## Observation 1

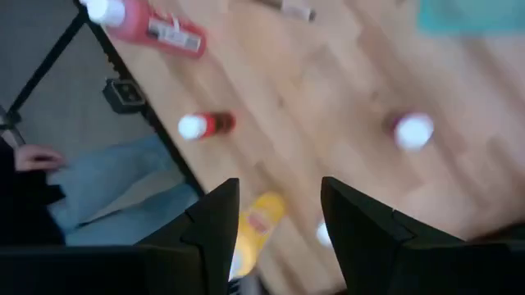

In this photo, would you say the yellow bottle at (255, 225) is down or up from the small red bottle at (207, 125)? Down
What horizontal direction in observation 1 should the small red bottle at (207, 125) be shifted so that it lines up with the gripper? Right
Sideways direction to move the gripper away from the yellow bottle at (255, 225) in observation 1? Right
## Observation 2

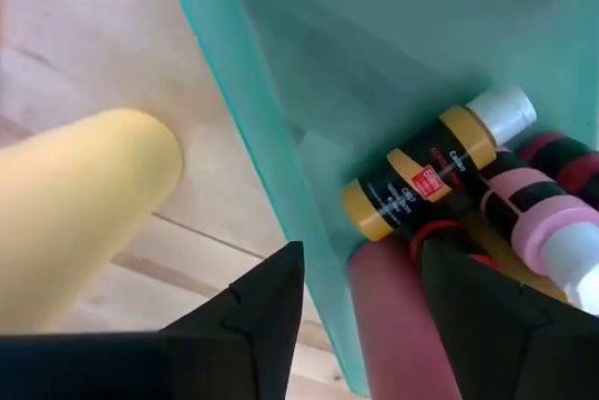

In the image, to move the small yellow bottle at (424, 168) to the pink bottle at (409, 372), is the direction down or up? Down
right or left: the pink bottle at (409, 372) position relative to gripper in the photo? Right
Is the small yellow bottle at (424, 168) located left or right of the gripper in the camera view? Right
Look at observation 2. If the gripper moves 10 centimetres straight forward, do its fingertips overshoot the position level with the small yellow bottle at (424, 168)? Yes
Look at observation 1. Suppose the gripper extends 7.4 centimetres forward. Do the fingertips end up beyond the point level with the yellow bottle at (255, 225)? No
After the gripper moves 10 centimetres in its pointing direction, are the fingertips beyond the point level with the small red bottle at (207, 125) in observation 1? No
